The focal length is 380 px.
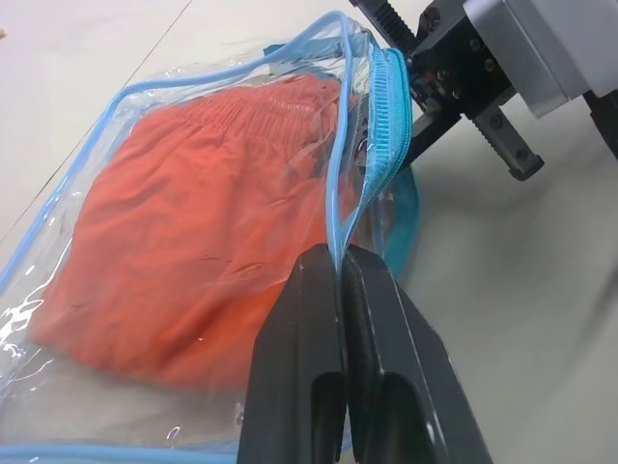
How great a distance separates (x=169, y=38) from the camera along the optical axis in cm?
45.8

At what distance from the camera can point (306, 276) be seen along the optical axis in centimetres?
7.4

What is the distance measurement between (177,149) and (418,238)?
133 mm

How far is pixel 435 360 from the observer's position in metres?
0.06

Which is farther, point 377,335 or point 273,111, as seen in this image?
point 273,111

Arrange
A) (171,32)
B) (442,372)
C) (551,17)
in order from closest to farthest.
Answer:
(442,372) → (551,17) → (171,32)

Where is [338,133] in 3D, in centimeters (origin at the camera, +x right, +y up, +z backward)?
(0.9, 3.0, -11.3)

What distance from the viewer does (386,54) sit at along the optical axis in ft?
0.40

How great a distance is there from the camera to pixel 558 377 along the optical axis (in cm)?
16.1

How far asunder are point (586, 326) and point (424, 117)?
0.12 m

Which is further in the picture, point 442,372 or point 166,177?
point 166,177

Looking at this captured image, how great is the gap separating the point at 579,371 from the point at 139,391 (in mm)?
190

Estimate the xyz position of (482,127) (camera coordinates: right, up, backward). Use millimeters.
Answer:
(78, 48, -171)

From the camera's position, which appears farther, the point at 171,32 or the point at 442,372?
the point at 171,32

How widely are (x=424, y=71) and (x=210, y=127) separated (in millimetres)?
100

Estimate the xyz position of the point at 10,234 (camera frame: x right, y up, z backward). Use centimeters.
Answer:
(-22.6, -0.1, -28.3)

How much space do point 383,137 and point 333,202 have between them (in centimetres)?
2.4

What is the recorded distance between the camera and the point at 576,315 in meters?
0.17

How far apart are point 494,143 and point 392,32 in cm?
6.9

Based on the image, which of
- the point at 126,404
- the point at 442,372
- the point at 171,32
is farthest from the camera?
the point at 171,32

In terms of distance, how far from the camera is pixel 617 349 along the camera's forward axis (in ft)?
0.54

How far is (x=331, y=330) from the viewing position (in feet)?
0.21

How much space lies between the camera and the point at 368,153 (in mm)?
102
